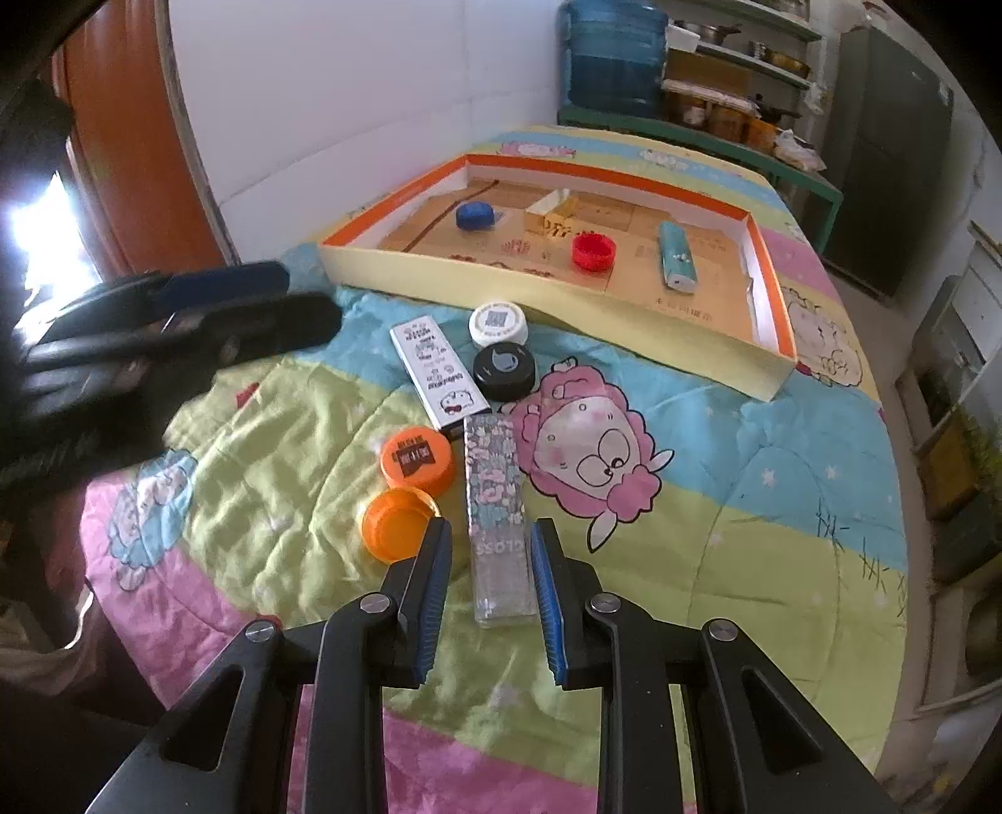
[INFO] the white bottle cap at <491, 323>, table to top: 0.6 in
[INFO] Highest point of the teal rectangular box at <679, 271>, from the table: 0.7 in
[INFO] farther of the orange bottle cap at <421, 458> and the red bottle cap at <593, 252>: The red bottle cap
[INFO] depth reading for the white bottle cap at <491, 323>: 7.6 in
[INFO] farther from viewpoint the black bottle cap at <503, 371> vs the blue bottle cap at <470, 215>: The blue bottle cap
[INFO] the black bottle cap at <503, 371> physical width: 1.1 in
